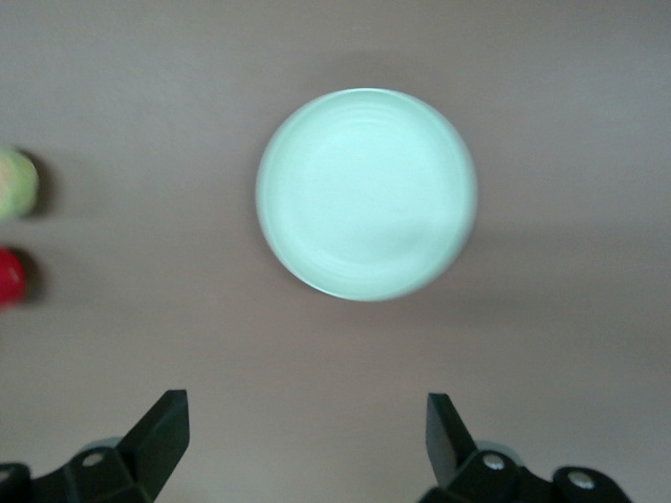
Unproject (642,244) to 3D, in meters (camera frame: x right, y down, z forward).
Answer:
(0.353, -0.010, 0.466)

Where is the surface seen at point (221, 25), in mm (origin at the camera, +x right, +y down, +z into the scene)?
(-122, -239, 422)

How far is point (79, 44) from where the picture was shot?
42.6 cm

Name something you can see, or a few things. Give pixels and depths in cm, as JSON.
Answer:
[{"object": "green plate", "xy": [367, 193], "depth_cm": 45.4}]

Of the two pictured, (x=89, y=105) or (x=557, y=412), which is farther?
(x=557, y=412)

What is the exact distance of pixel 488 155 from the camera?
448 millimetres

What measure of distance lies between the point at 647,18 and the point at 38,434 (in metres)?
0.868

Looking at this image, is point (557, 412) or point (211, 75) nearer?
point (211, 75)

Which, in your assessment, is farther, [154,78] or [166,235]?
[166,235]

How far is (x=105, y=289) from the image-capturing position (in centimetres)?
48.7

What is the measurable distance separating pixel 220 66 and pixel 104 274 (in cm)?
27.7

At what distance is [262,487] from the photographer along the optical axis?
1.775 feet

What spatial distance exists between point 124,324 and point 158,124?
0.244m

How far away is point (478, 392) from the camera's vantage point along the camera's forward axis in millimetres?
507

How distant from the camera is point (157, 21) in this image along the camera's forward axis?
42.1cm

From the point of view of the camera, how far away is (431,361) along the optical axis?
0.500 m

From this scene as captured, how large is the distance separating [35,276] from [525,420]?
634 millimetres

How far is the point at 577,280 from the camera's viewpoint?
47.6cm
